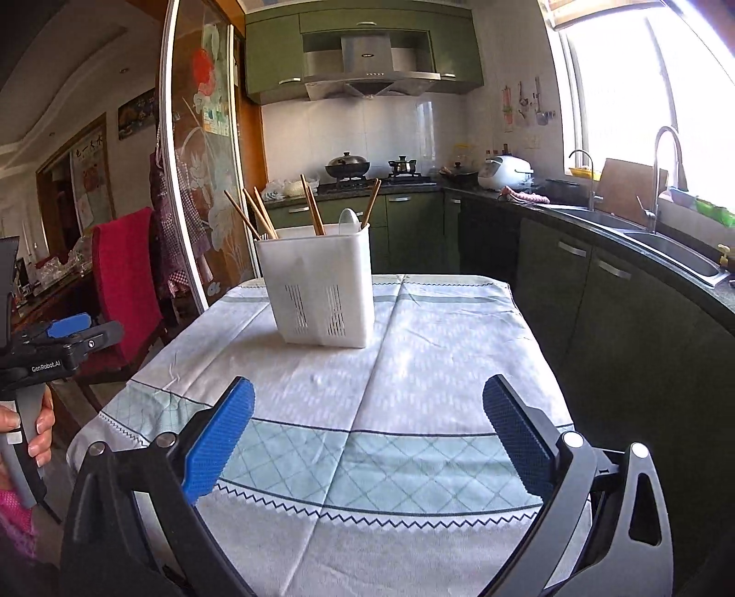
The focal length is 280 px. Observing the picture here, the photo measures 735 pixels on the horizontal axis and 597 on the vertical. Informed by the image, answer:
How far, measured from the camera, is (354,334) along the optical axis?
1.214 feet

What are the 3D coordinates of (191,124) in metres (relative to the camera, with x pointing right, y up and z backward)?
(-0.747, 0.771, -0.864)

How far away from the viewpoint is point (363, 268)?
1.087ft

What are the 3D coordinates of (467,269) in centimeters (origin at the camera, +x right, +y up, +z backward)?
(60.4, 20.1, -158.7)

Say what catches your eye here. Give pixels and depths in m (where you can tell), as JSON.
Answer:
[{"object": "white spoon", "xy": [348, 220], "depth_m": 0.304}, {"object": "sink", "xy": [666, 248]}]

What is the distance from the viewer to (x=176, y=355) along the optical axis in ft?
1.282

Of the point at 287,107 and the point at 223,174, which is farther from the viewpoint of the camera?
the point at 287,107

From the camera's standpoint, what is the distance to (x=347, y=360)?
36.0cm

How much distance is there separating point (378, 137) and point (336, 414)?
2285mm

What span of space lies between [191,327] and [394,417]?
1.377ft

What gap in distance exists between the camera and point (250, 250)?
1686 millimetres

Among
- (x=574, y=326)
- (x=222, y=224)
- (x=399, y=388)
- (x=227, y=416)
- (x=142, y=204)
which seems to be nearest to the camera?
(x=227, y=416)

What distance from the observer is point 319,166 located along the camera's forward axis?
6.853 ft

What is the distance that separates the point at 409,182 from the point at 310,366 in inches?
71.57

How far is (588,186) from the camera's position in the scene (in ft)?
3.368

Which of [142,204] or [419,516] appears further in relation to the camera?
[142,204]

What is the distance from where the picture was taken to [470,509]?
16.9cm

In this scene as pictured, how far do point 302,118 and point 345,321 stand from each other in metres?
2.209
